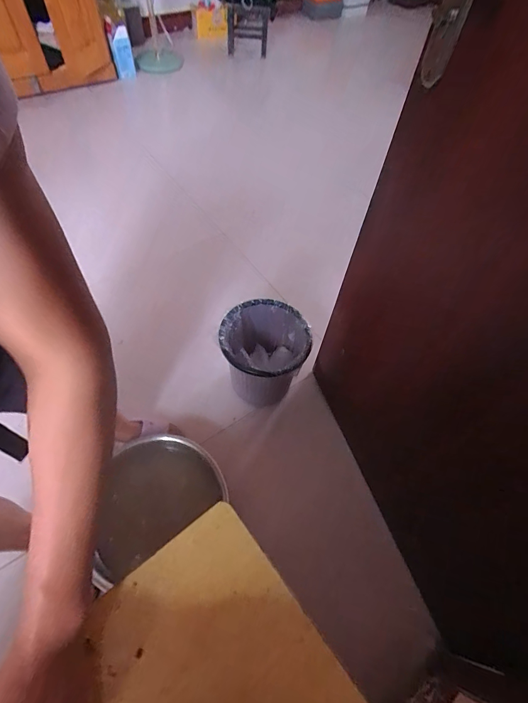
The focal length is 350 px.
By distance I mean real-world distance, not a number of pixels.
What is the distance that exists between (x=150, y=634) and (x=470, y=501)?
2.758 feet

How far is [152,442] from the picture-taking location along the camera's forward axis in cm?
97.1

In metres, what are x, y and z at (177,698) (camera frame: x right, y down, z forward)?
(-0.072, 0.289, 0.293)

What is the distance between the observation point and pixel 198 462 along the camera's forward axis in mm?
973

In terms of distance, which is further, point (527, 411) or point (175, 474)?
point (175, 474)

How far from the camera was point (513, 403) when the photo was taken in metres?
0.787

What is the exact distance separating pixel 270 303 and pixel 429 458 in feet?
2.015

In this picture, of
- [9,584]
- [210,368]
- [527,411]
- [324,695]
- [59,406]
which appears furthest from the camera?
[210,368]

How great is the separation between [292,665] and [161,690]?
0.112 m

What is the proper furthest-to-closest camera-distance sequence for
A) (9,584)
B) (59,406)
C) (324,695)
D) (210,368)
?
1. (210,368)
2. (9,584)
3. (324,695)
4. (59,406)

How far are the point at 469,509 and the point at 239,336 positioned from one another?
0.739 metres

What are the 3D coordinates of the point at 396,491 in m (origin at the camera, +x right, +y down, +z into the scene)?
(0.376, 0.396, 0.996)

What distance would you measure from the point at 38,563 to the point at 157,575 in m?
0.110

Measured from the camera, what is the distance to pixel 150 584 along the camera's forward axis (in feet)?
1.086

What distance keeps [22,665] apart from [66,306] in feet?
0.856

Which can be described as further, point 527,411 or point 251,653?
point 527,411

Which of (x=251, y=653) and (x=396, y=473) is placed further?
(x=396, y=473)

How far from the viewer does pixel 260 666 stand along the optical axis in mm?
306

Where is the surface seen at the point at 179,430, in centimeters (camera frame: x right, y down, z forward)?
(-25.7, 24.0, 107.1)

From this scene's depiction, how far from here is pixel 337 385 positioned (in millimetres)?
1116

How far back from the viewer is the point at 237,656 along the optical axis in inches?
12.17

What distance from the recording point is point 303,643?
0.313 m

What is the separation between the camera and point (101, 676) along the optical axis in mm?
293
